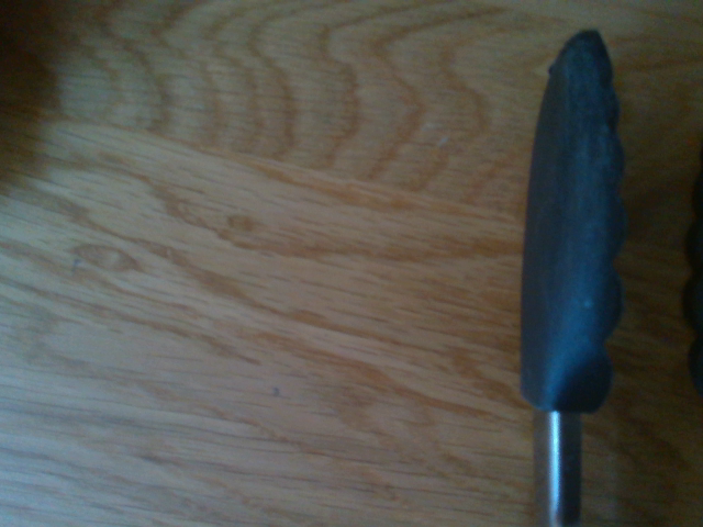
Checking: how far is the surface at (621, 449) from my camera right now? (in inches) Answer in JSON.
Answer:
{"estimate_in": 6.0}
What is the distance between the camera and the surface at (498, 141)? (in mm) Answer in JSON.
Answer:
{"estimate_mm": 157}
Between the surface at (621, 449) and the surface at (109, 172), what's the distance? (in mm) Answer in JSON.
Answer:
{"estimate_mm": 135}
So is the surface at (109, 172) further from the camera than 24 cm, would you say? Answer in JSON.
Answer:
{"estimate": false}
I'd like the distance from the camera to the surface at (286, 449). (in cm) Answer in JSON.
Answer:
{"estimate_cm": 15.6}
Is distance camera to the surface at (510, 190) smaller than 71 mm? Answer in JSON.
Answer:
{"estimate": false}
